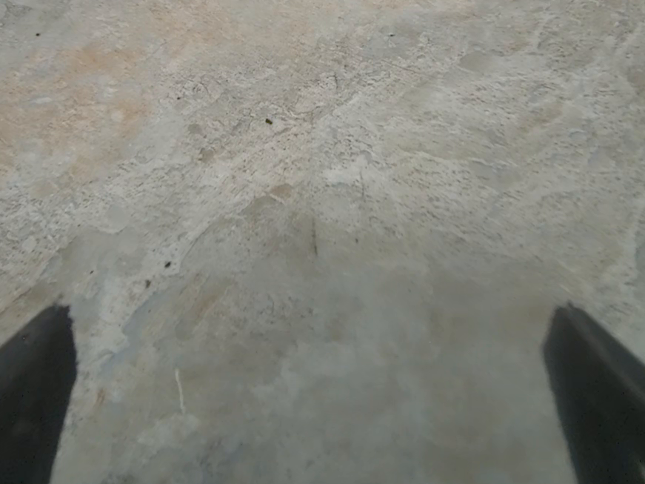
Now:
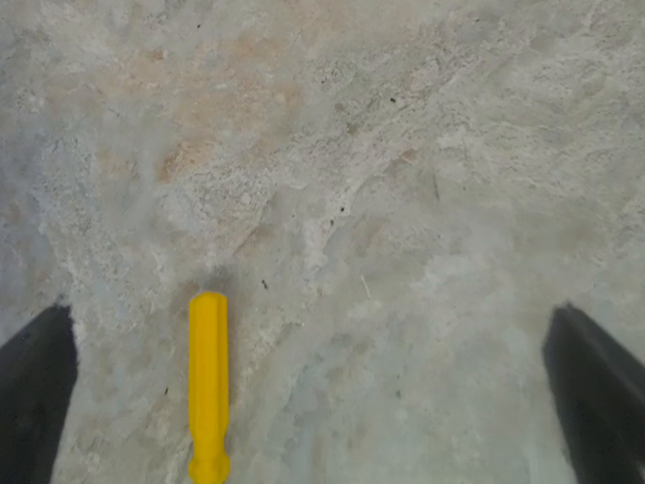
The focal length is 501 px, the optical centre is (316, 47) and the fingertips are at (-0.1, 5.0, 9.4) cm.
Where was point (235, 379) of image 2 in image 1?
out of view
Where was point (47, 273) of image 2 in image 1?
out of view
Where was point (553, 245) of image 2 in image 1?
[492, 331]
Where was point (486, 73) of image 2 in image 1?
[400, 93]
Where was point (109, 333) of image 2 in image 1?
out of view
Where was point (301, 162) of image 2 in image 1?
[124, 197]
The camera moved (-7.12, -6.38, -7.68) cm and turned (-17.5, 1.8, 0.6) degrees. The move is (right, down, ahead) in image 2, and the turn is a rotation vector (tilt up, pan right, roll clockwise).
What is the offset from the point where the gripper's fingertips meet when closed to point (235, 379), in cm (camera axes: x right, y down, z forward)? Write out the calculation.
Same point in image 1: out of view, so can't triangulate
Depth: about 23.4 cm
Right of the camera: about -3.7 cm
Down from the camera: about 14.5 cm
Offset = (right, down, depth) - fingertips = (-3.7, 14.5, 23.4) - (-0.1, 5.0, 9.4) = (-3.6, 9.5, 14.0) cm
Between the fingers? no
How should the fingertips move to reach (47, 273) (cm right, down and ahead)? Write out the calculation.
Same point in image 1: out of view, so can't triangulate
Depth: about 24.6 cm
Right of the camera: about -13.2 cm
Down from the camera: about 10.4 cm
Offset = (right, down, depth) - fingertips = (-13.2, 10.4, 24.6) - (-0.1, 5.0, 9.4) = (-13.1, 5.4, 15.2) cm
Between the fingers? no
